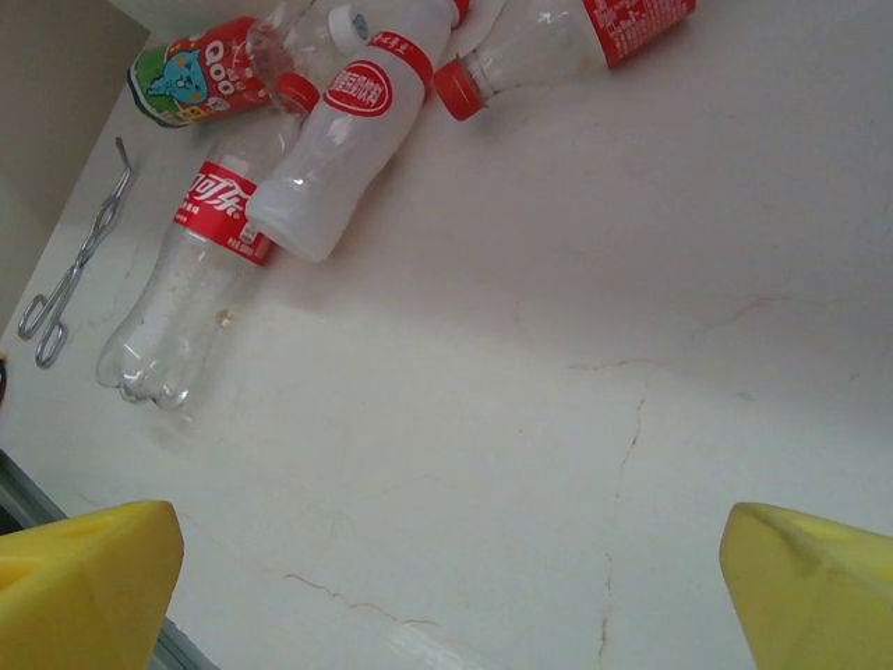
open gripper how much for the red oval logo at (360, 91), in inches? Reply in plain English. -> The physical width of the red oval logo at (360, 91) comes out to 1.5 inches.
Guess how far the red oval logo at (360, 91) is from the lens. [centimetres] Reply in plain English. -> Relative to the camera, the red oval logo at (360, 91) sits at a depth of 31.5 centimetres.
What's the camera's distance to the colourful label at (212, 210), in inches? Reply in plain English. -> Seen from the camera, the colourful label at (212, 210) lies at a depth of 13.6 inches.
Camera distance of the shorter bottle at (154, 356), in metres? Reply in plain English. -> The shorter bottle at (154, 356) lies at roughly 0.351 metres from the camera.
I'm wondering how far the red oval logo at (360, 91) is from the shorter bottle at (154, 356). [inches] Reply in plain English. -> Between the shorter bottle at (154, 356) and the red oval logo at (360, 91), the distance is 8.3 inches.
